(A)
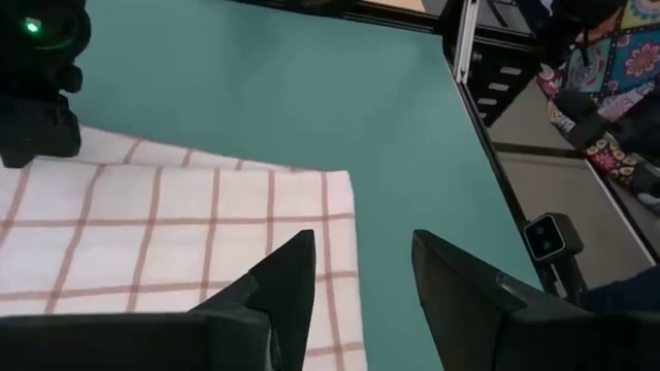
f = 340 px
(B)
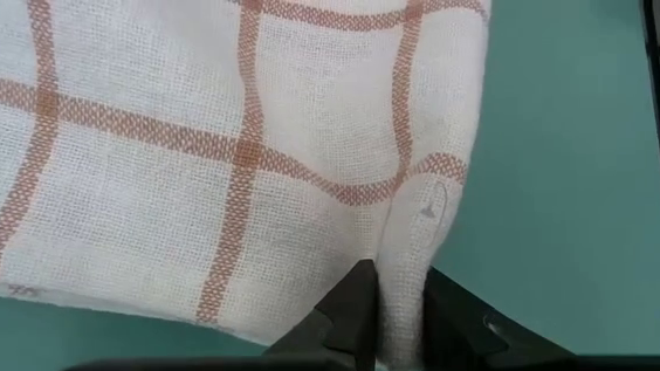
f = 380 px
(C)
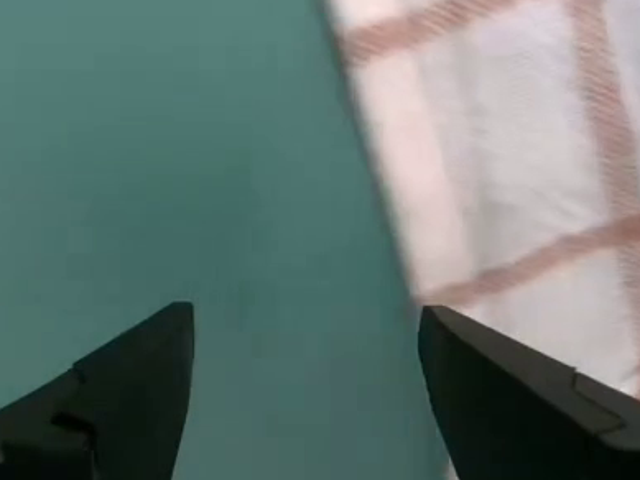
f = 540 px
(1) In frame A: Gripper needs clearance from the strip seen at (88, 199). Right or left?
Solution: right
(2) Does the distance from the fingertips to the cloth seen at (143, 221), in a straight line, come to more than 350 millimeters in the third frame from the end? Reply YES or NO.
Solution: NO.
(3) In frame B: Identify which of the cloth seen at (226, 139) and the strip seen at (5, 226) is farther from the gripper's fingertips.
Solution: strip
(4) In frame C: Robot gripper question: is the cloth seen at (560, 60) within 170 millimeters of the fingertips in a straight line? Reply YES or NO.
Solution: YES.
